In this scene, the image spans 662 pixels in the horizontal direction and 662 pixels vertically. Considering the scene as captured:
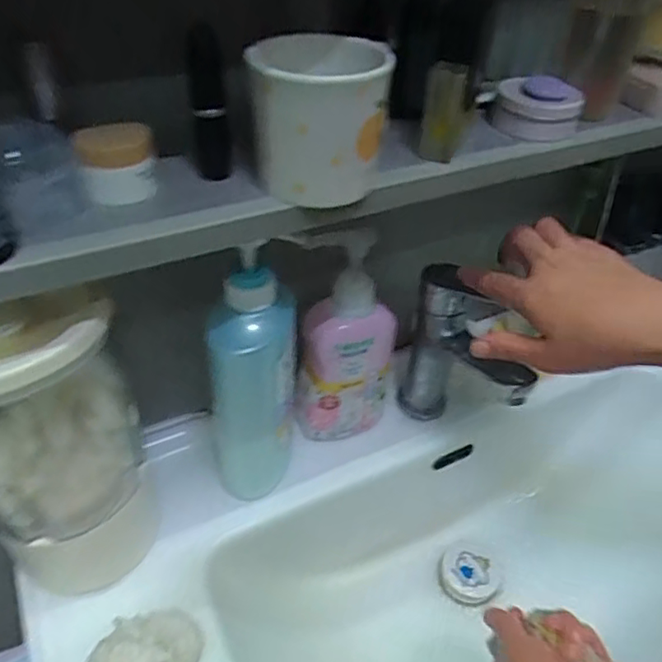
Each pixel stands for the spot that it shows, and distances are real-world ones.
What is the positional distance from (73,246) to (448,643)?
0.538 meters

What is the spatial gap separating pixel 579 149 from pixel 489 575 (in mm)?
465

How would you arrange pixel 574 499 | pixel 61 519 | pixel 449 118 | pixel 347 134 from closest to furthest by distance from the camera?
pixel 347 134 < pixel 449 118 < pixel 61 519 < pixel 574 499

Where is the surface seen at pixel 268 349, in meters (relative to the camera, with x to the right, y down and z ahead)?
(-0.045, 0.013, 0.427)

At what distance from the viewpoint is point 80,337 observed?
326 millimetres

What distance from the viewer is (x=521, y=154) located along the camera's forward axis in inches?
15.45

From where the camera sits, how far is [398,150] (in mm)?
377

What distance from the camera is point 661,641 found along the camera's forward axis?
58.5 centimetres

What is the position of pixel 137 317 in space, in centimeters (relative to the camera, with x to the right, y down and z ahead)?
(-18.3, -1.3, 55.9)

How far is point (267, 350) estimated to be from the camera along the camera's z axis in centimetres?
42.7

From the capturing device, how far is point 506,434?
2.205 ft

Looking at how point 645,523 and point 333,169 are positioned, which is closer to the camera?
point 333,169

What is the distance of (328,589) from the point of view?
1.966 feet

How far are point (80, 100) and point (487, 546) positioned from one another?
599 millimetres

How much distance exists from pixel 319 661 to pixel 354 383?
10.51 inches

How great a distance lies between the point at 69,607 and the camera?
1.493 ft

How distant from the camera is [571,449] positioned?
66.1 cm

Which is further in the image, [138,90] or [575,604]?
[575,604]

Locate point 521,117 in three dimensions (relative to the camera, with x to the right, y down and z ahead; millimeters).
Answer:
(131, -147, 406)

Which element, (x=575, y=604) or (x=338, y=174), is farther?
(x=575, y=604)

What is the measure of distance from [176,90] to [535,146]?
23.7cm

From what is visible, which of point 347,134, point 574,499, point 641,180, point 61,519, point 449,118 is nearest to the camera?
point 347,134

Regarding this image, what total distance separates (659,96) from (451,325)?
9.29 inches
